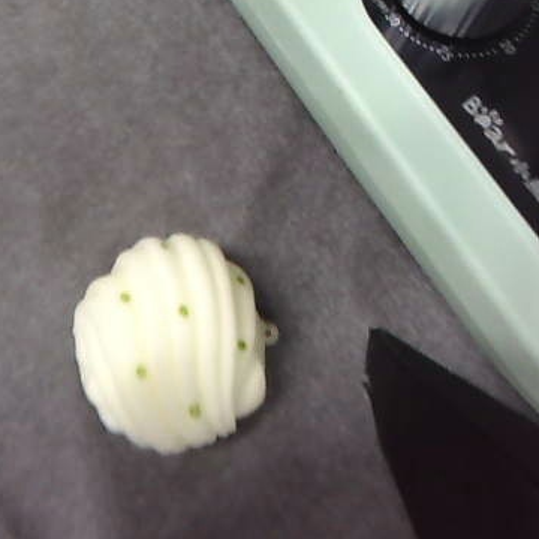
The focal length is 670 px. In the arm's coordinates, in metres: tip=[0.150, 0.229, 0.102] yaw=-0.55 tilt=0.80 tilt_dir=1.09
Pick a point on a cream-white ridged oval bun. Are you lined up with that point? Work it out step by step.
Cream-white ridged oval bun: at (172, 343)
Where the gripper would land, going straight down: (184, 388)
Offset right in the picture ≈ -0.003 m
Offset up in the picture ≈ 0.010 m
Picture right, in the arm's axes = (cos(yaw), sin(yaw)) = (cos(-0.55), sin(-0.55)) = (0.853, -0.523)
Picture up, in the arm's axes = (-sin(yaw), cos(yaw)) = (0.523, 0.853)
Move = offset right · picture right + offset up · picture up = -0.003 · (0.853, -0.523) + 0.010 · (0.523, 0.853) = (0.003, 0.010) m
Goal = tip + move = (0.150, 0.229) + (0.003, 0.010) = (0.153, 0.239) m
Distance to move = √(0.003² + 0.010²) = 0.010 m
Lined up (within 0.02 m)? 0.010 < 0.02, so yes
